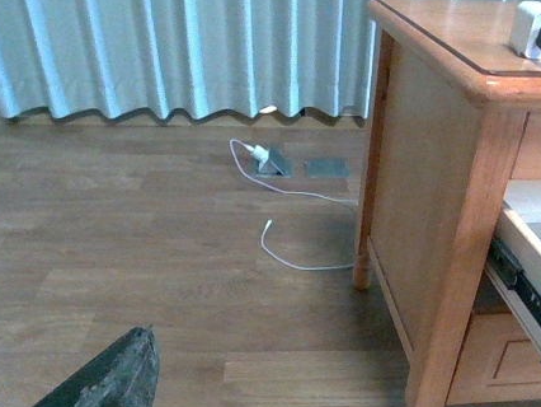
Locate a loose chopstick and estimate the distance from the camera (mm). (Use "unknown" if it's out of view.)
unknown

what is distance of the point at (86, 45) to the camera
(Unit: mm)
1667 millimetres

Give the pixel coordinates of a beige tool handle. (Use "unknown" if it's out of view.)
unknown

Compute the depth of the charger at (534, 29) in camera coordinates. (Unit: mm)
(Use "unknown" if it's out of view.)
405 millimetres

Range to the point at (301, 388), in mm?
755 millimetres

